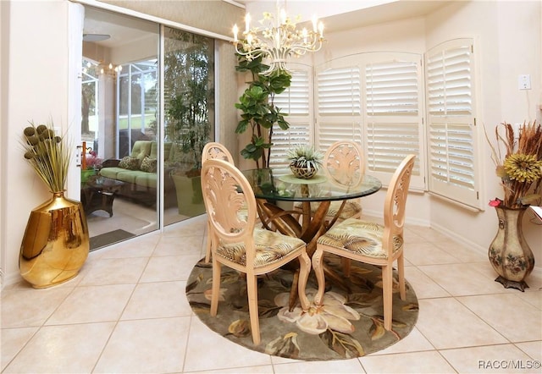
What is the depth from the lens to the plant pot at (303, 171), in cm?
244.1
